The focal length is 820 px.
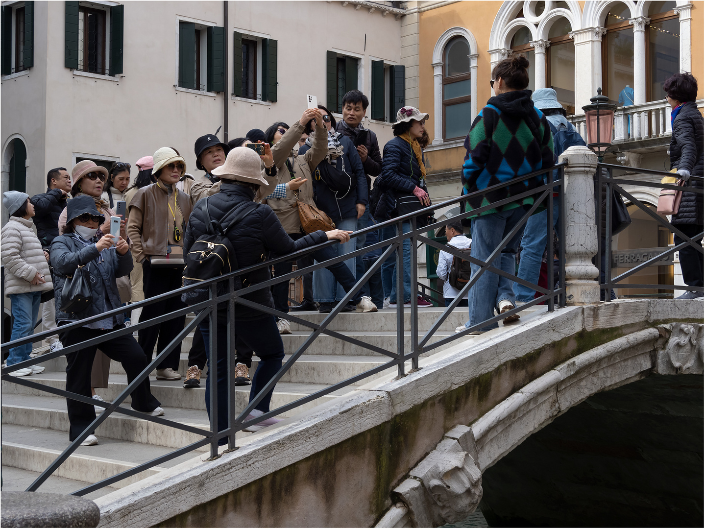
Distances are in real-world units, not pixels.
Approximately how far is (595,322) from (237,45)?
14487mm

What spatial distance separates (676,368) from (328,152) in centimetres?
308

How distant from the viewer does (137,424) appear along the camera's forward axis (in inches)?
195

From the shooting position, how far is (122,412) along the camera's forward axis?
3455 millimetres

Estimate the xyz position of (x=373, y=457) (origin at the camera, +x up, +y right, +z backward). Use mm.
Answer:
(-968, 103, -4125)

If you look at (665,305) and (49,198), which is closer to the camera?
(665,305)

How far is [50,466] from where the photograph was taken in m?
3.32

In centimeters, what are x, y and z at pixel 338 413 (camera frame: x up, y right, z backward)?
(-72, -7, -396)

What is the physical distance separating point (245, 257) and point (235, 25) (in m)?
15.5

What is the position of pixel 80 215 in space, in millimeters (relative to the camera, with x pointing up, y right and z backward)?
(285, -1593, -4805)

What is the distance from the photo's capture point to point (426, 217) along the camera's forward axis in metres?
7.13

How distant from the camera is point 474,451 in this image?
4.62 meters

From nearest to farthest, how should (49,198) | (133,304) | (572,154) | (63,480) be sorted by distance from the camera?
(133,304) → (63,480) → (572,154) → (49,198)

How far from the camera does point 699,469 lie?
7.81 m

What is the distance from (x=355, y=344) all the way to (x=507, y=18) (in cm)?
1716

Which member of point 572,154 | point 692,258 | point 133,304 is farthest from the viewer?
point 692,258

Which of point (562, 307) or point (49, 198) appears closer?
point (562, 307)

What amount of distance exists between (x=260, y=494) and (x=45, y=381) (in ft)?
11.8

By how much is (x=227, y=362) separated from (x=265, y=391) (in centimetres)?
31

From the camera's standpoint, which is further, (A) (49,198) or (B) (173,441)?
(A) (49,198)

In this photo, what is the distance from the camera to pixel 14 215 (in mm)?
7121

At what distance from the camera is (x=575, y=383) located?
5398 mm

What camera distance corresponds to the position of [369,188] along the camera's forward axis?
7.18 m
